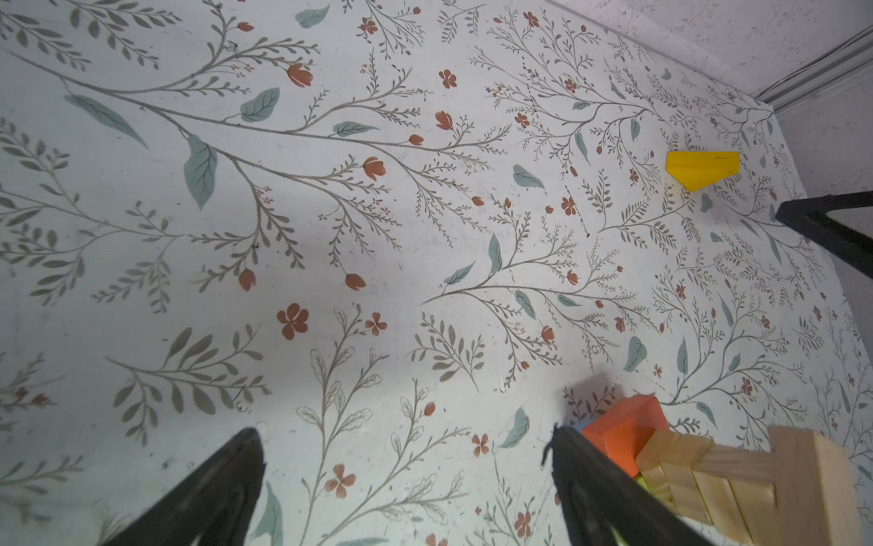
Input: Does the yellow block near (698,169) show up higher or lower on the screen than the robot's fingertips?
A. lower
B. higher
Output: B. higher
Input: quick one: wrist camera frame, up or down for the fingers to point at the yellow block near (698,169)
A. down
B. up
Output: B. up
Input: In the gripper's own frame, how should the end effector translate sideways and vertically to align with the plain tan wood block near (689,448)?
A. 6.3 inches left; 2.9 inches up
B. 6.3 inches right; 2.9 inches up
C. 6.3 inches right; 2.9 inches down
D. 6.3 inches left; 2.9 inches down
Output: C. 6.3 inches right; 2.9 inches down
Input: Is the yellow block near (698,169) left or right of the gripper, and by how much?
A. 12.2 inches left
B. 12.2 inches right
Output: B. 12.2 inches right
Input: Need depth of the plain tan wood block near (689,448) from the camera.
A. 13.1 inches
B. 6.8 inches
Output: B. 6.8 inches
